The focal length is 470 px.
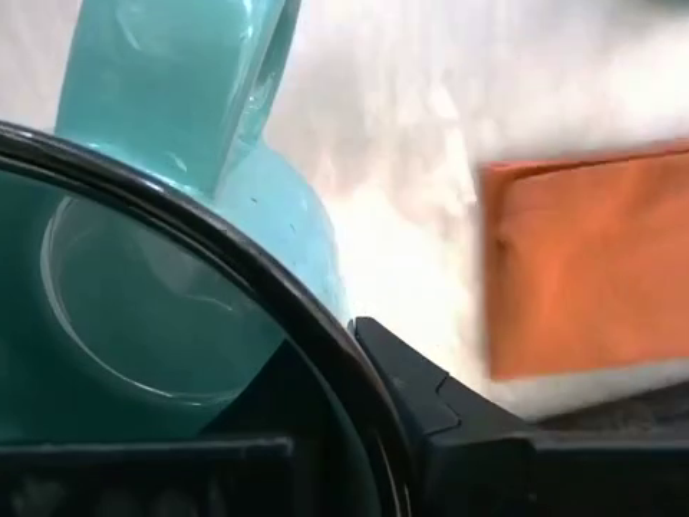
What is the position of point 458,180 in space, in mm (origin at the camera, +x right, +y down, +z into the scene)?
(56, -39, 236)

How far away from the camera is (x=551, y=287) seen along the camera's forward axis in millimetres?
248

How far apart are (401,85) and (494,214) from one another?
0.255 ft

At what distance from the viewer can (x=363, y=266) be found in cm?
24.8

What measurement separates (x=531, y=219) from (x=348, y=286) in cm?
9.7

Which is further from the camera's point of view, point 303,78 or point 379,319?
point 379,319

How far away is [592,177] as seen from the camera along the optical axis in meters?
0.227

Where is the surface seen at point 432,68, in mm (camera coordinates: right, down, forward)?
(40, -87, 217)

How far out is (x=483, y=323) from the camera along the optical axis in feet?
0.860

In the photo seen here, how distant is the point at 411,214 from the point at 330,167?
0.155ft

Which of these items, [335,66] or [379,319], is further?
[379,319]

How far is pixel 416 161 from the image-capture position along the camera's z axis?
0.231m

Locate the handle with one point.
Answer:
[185,65]

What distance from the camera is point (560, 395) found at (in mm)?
280

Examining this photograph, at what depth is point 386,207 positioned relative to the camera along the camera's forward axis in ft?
0.782

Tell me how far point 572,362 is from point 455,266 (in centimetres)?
8.4

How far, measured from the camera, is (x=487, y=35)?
213mm
